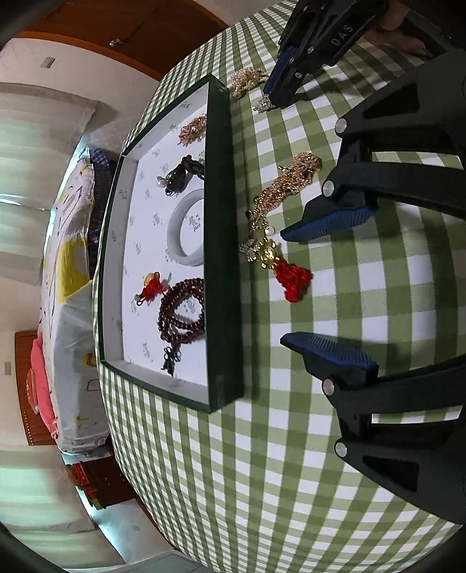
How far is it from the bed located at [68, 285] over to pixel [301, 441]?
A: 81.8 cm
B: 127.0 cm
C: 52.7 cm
C
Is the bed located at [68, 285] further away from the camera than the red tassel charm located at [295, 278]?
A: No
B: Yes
B
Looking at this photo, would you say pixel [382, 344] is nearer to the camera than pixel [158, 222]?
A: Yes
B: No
A
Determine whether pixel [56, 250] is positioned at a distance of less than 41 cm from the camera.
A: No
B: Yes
A
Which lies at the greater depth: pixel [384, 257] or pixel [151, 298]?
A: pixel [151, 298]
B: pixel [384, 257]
A
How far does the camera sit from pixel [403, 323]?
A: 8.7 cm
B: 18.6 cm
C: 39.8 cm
A
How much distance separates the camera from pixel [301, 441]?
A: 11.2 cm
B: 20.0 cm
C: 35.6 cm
A
